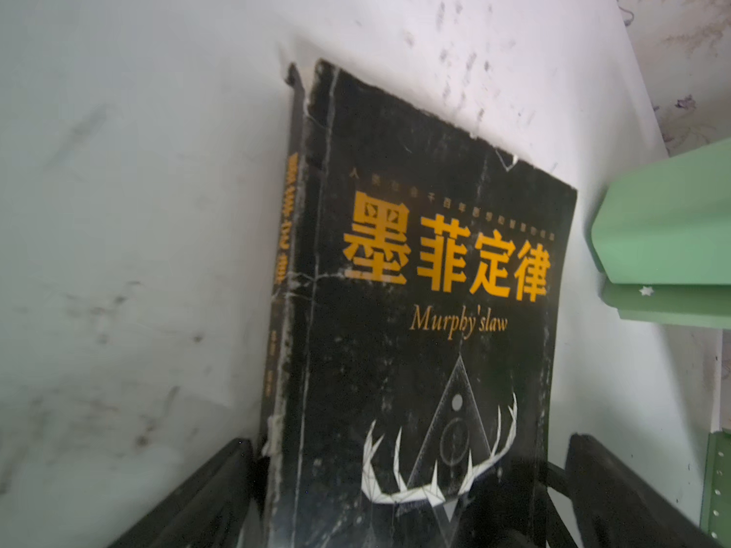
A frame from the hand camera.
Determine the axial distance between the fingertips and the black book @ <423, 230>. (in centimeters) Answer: The black book @ <423, 230>: 5.2cm.
